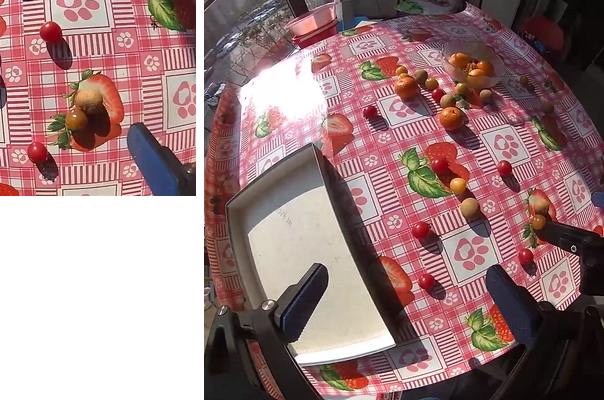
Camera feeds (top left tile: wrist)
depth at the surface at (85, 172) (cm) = 22.7
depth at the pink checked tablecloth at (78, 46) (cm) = 21.7
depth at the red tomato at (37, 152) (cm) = 19.9
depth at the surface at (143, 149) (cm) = 10.1
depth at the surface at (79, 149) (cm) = 22.4
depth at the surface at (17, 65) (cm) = 20.7
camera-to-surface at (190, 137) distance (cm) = 24.5
